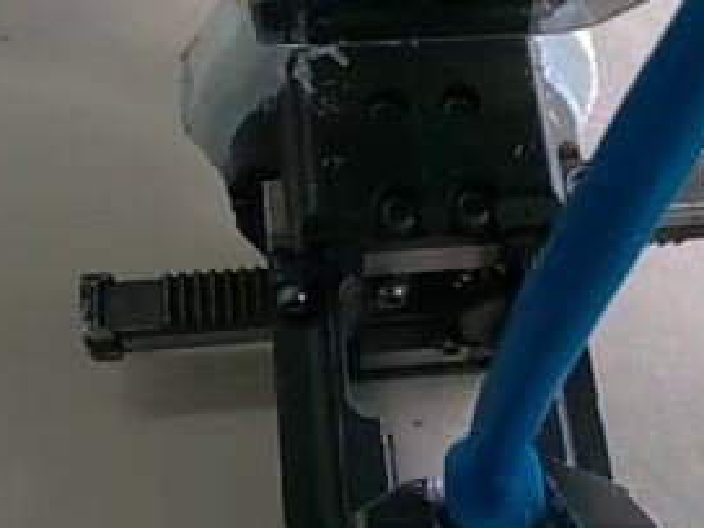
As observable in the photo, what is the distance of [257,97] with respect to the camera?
0.148m

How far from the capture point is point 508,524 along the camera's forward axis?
0.264 feet

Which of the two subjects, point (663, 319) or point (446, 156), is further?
point (663, 319)

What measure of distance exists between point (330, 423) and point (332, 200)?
0.029 metres

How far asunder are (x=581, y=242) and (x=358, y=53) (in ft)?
0.265

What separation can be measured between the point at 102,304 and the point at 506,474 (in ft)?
0.325

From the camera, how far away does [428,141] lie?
137 millimetres

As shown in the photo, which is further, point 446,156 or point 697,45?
point 446,156

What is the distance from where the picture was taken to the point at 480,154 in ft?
0.449

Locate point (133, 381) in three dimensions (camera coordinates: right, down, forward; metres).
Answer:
(-0.037, 0.020, 0.175)

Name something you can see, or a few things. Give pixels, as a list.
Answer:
- blue cable [661,161]

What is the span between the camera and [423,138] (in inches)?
5.41

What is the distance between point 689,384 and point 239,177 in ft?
0.293

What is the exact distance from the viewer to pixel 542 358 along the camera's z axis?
0.072 meters

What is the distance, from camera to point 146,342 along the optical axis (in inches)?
6.46

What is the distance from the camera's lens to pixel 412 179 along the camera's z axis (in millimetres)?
135

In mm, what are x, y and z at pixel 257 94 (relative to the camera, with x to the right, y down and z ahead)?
(-13, -23, 148)

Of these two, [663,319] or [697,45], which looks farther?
[663,319]
